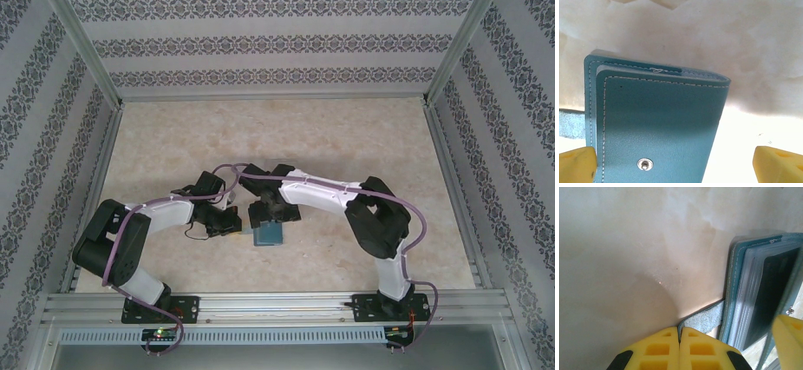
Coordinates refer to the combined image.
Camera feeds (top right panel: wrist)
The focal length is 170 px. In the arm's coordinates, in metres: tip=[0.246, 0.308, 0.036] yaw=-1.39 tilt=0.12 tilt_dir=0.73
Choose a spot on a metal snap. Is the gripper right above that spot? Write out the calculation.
Metal snap: pixel (645, 164)
Where the gripper would land: (675, 153)
Gap right in the picture: about -0.016 m
Gap up in the picture: about -0.006 m
Picture right, in the arm's axes = (cos(yaw), sin(yaw)) = (cos(-1.39), sin(-1.39)) = (0.180, -0.984)
Picture up, in the arm's axes = (-sin(yaw), cos(yaw)) = (0.984, 0.180)
Move = gap right * picture right + gap up * picture up = -0.016 * (0.180, -0.984) + (-0.006) * (0.984, 0.180) = (-0.009, 0.015) m
Target = tip + move = (0.246, 0.308) + (-0.009, 0.015) = (0.237, 0.323) m
Distance to move = sqrt((-0.009)^2 + 0.015^2) = 0.017 m
Lined up (within 0.02 m)? 0.017 < 0.02, so yes
